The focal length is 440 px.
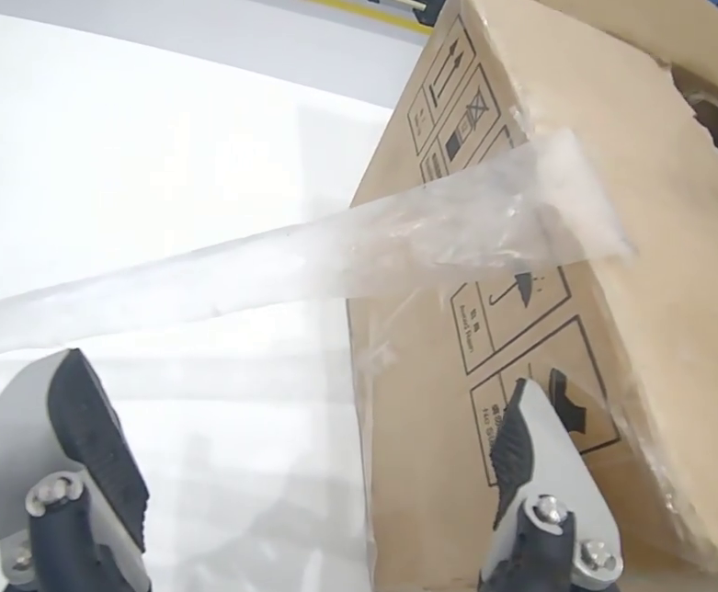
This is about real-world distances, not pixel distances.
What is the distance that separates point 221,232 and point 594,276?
235 millimetres

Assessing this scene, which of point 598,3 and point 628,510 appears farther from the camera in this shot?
point 598,3

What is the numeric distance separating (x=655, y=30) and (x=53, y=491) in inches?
13.64

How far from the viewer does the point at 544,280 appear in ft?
0.43

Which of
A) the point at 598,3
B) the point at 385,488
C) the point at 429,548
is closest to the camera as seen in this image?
the point at 429,548

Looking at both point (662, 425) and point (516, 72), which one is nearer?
point (662, 425)

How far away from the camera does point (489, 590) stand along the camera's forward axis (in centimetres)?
6.8

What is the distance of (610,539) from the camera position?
3.20 inches

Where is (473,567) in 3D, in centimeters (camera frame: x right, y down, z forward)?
(3.7, 8.5, 13.1)

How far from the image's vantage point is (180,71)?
1.234 ft

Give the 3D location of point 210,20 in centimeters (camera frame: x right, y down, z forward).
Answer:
(-54.2, -100.3, 166.9)

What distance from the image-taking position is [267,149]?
14.12 inches

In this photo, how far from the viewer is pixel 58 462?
0.08m

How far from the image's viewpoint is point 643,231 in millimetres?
136

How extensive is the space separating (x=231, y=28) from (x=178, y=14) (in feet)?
0.62

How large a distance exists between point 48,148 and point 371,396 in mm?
268

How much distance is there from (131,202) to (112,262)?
0.05 m

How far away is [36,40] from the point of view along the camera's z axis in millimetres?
336

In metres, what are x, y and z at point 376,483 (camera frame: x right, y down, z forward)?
(0.009, 0.091, 0.205)

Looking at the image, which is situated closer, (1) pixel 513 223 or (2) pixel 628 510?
(2) pixel 628 510

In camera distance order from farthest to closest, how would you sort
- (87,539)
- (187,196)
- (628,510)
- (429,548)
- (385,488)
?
(187,196) → (385,488) → (429,548) → (628,510) → (87,539)

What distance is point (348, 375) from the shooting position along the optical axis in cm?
26.2
